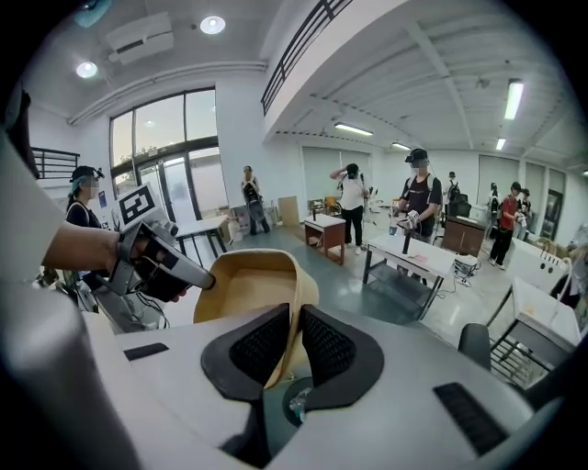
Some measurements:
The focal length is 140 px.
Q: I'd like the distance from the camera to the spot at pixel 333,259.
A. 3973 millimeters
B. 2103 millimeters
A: B
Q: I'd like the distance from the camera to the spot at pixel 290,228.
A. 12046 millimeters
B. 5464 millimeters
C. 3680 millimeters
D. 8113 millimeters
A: C
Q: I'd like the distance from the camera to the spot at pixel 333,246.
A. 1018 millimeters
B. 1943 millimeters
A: B
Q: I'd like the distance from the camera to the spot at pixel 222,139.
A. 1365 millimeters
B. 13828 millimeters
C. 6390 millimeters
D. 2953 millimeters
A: D
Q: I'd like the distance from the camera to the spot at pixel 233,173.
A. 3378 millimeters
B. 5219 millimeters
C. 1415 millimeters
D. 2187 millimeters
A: A
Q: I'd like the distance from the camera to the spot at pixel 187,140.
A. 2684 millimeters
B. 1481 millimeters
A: A
